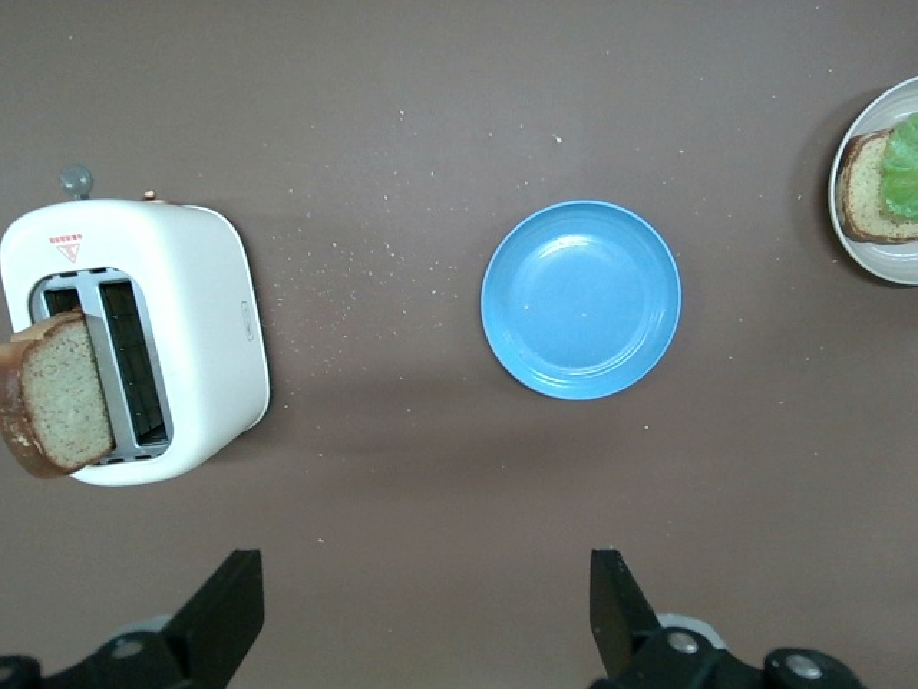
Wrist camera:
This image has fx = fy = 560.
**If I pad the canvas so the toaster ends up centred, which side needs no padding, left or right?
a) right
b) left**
a

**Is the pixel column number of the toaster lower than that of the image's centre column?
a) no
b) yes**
b

